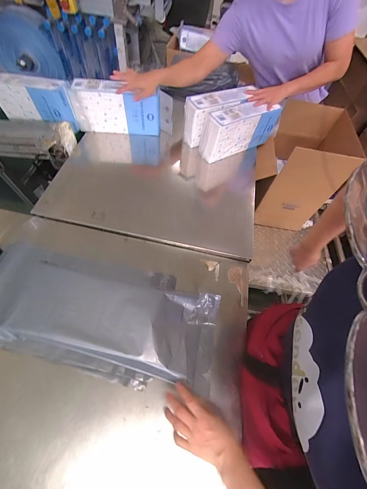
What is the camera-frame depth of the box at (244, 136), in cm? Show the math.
Edges: (199, 142), (281, 112)
Actual span across the view ≈ 35.3 cm
Span in pixels = √((281 − 199)² + (142 − 112)²) = 87 px
Focal length ≈ 230 px
Distance = focal length × actual span ÷ span in pixels = 230 × 35.3 ÷ 87 = 93.3 cm
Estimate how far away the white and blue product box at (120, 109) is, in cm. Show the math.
Edges: (70, 102), (159, 107)
Actual span across the view ≈ 32.9 cm
Span in pixels = √((159 − 70)² + (107 − 102)²) = 89 px
Distance = focal length × actual span ÷ span in pixels = 230 × 32.9 ÷ 89 = 85.0 cm
